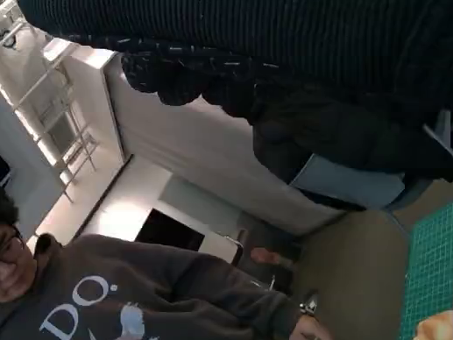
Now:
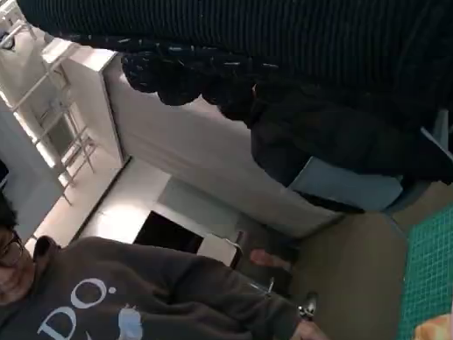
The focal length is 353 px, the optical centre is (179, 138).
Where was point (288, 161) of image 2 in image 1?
[290, 159]
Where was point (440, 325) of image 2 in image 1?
[443, 321]
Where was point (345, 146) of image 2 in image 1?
[347, 144]
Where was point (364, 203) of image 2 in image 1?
[365, 201]
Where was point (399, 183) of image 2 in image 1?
[401, 180]
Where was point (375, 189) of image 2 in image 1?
[377, 187]
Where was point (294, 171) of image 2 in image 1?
[296, 168]
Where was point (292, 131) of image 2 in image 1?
[293, 128]
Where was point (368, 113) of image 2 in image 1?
[370, 110]
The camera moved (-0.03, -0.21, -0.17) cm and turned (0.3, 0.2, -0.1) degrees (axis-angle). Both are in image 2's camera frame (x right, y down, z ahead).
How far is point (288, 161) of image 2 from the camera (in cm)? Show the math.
Same point in image 1: (290, 159)
Lens distortion: small
With the camera's turn undone = (290, 159) rotated by (-0.3, -0.2, 0.1) degrees = (289, 161)
Disparity in x = 289 - 288 = 1 px, too small to triangulate
Depth by eye ~ 139.4 cm
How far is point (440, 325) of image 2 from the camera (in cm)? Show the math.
Same point in image 1: (443, 321)
Lens distortion: small
With the camera's turn undone = (443, 321) rotated by (-0.3, -0.2, 0.1) degrees = (441, 323)
Disparity in y = 323 - 325 = -2 px, too small to triangulate
Depth by eye ~ 33.6 cm
